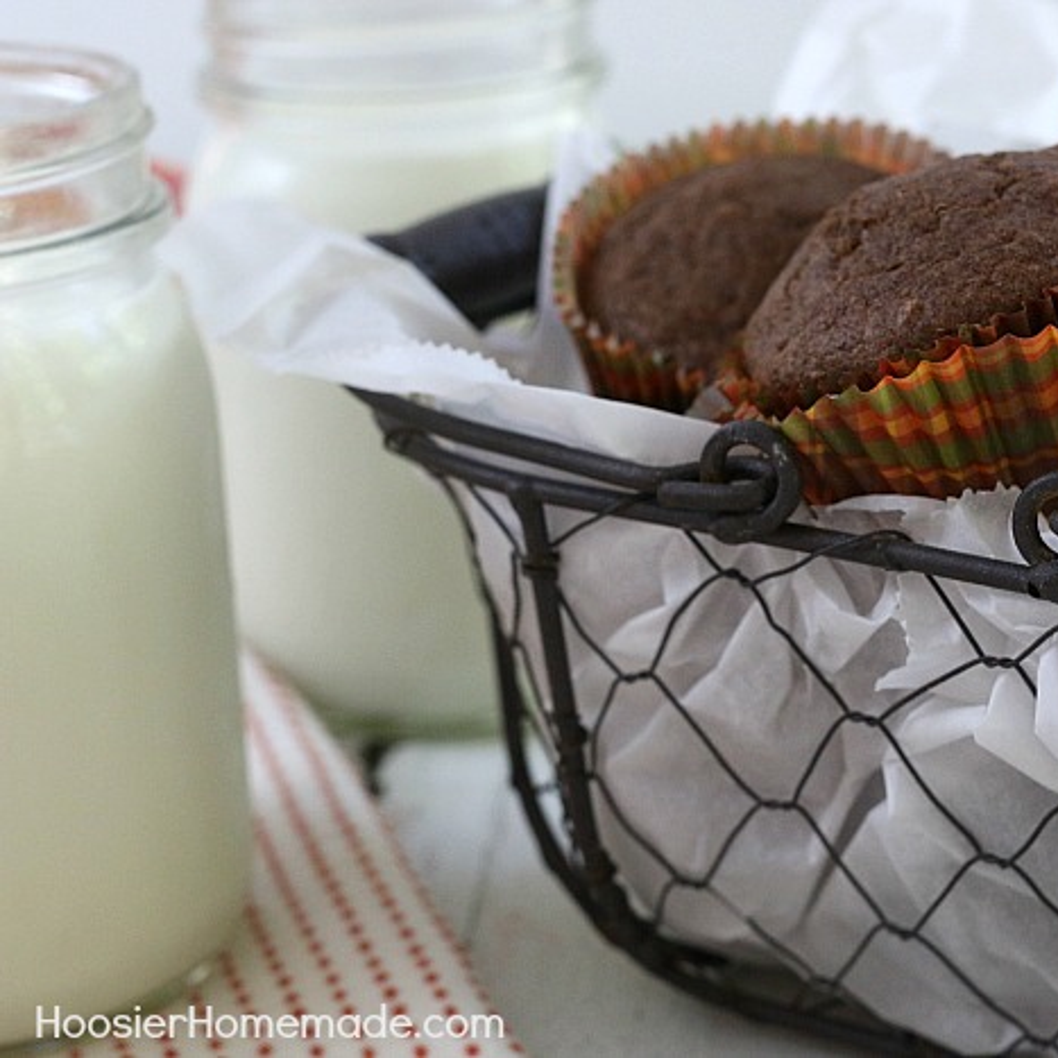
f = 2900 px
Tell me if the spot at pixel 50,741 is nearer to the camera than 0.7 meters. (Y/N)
Y

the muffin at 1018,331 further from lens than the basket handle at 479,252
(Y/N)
N

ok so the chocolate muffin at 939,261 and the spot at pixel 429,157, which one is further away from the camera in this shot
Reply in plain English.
I think the spot at pixel 429,157.

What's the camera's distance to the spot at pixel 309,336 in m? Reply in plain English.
Maybe 0.421 meters.

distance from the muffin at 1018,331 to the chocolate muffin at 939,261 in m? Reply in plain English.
Looks like 0.015 meters.

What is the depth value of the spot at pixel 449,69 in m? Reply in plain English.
Maybe 0.514 meters.

